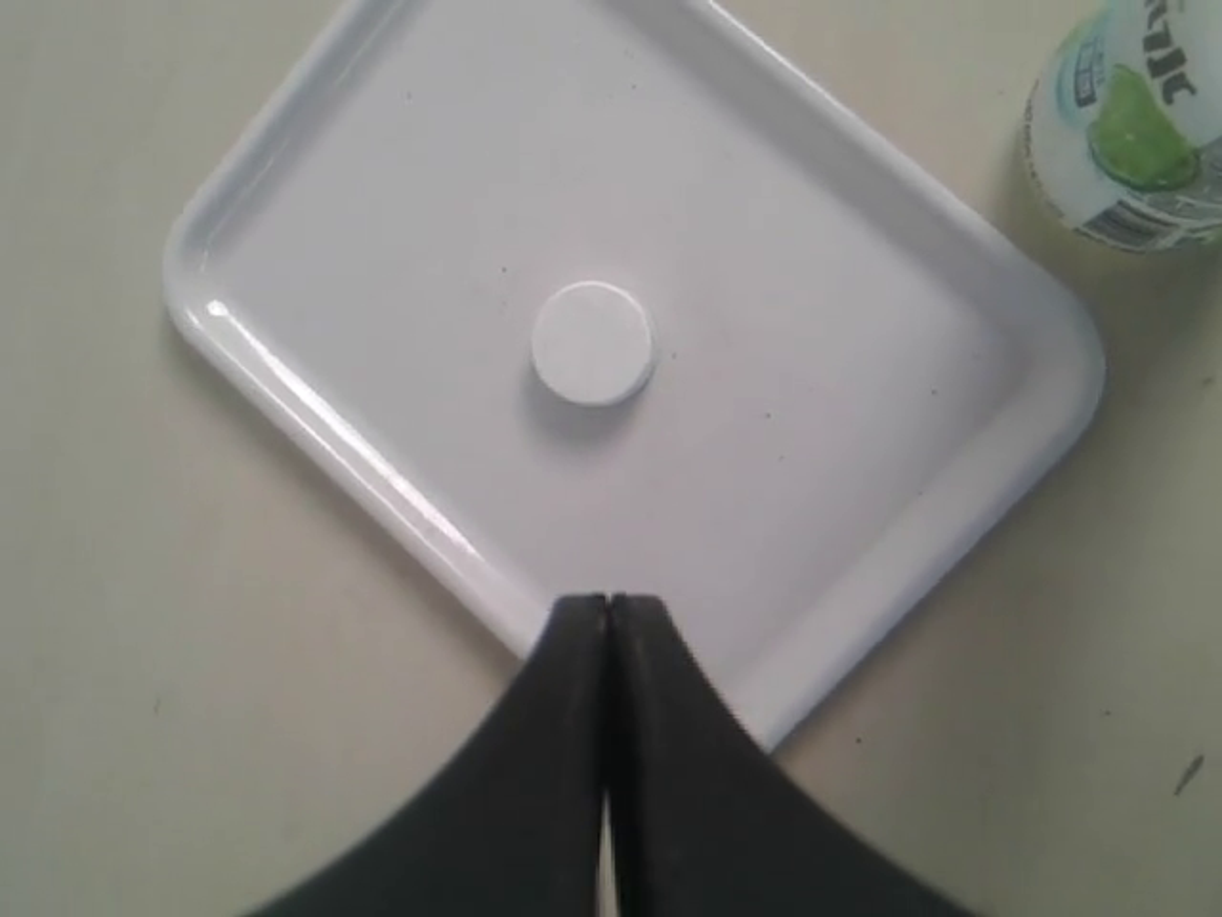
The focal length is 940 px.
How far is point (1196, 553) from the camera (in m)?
0.279
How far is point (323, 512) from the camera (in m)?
0.322
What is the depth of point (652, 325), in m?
0.302
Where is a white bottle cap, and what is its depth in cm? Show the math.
Location: (594, 342)
Endpoints: (592, 281), (592, 405)
Apparent size = 405 - 281 = 124 px
Actual size ≈ 4.0 cm
Depth = focal length · actual size / apparent size = 940 · 4.0 / 124 = 30.3 cm
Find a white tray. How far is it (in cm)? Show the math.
Location: (860, 383)
Endpoints: (302, 61), (928, 587)
Apparent size = √((928 - 302)² + (587 - 61)²) = 818 px
Actual size ≈ 26.7 cm
Depth = focal length · actual size / apparent size = 940 · 26.7 / 818 = 30.7 cm
